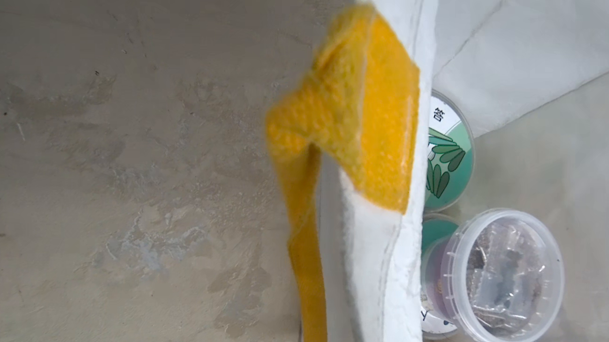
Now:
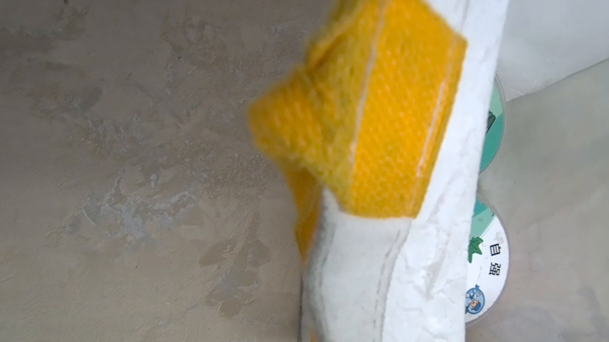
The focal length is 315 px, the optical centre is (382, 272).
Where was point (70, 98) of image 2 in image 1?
[98, 151]
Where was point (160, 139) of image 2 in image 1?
[174, 183]
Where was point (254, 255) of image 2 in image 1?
[257, 280]
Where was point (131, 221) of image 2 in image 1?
[148, 255]
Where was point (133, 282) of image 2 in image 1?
[149, 309]
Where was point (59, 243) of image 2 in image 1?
[85, 276]
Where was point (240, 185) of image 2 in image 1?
[244, 219]
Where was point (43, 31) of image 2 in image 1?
[77, 98]
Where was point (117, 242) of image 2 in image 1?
[136, 274]
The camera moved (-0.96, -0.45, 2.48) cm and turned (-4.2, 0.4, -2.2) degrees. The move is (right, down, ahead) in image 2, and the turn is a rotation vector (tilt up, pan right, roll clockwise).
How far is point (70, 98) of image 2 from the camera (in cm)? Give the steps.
Same point in image 1: (98, 151)
Lens distortion: small, but non-square pixels can throw off triangulation
Estimated depth: about 20.1 cm
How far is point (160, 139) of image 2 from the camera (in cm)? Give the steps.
Same point in image 1: (174, 183)
Lens distortion: small, but non-square pixels can throw off triangulation
Estimated depth: about 21.7 cm
